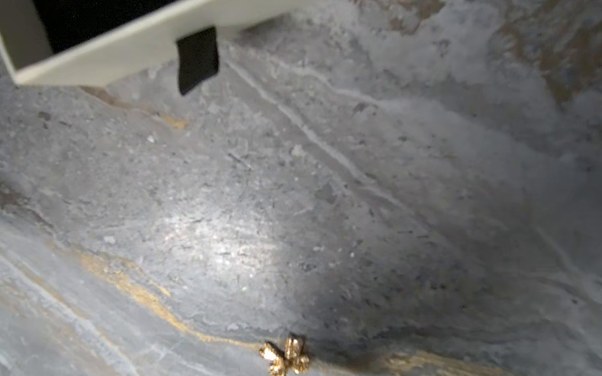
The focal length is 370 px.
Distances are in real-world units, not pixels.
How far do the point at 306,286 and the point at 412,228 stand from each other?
1.40 inches

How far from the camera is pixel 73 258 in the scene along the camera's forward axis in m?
0.125

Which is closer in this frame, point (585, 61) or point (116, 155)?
point (585, 61)

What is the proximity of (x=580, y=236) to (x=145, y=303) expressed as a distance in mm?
131

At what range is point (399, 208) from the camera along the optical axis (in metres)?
0.105

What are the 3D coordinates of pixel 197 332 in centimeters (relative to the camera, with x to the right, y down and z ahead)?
(-3.6, 4.7, 12.3)

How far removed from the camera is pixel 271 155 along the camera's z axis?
0.354ft

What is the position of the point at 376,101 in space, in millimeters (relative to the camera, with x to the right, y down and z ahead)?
(19, -20, 101)

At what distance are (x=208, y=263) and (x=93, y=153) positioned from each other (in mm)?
49

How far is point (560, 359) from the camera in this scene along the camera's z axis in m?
0.106

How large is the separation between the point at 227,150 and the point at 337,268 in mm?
46

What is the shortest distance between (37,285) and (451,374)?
14.7cm

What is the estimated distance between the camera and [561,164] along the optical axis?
0.321ft

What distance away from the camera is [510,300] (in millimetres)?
106

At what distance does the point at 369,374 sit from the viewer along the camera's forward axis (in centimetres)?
11.6

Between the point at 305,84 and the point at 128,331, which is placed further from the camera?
the point at 128,331

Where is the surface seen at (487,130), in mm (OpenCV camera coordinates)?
(47, -13, 99)

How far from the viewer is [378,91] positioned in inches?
3.96

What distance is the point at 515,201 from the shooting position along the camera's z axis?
101mm
